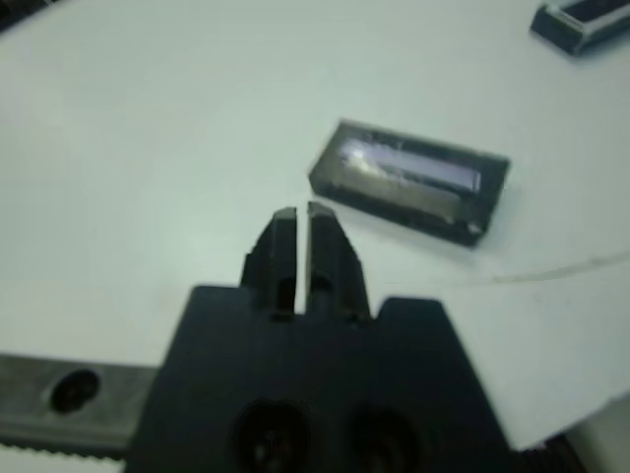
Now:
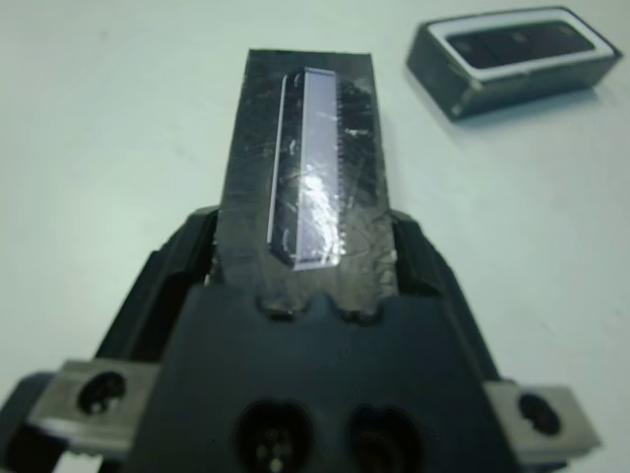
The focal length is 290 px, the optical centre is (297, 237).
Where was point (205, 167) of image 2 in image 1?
[433, 116]
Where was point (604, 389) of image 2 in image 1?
out of view
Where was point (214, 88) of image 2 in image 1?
[413, 73]
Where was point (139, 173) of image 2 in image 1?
[398, 128]
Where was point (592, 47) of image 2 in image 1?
out of view
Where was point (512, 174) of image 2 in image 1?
[619, 81]
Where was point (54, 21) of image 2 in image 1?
[290, 59]
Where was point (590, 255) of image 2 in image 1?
out of view
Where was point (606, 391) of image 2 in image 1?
out of view
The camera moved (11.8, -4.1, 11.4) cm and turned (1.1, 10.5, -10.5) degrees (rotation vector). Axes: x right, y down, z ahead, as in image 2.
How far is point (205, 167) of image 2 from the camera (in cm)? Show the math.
Same point in image 1: (433, 116)
Lens distortion: small
Corrected for the turn = (433, 116) rotated by (-1.1, -10.5, 10.5) degrees = (390, 151)
Parallax in x = 390 - 205 = 185 px
Pixels from centre = 390 - 297 = 93 px
Depth = (focal length · move right - pixels from centre · move ahead) / parallax = (290 · 11.8 - 93 · 11.4) / 185 = (3422 - 1060.2) / 185 = 2361.8 / 185 = 12.8 cm
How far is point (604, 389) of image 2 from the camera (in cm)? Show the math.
Same point in image 1: out of view, so can't triangulate
Depth ≈ 9.6 cm
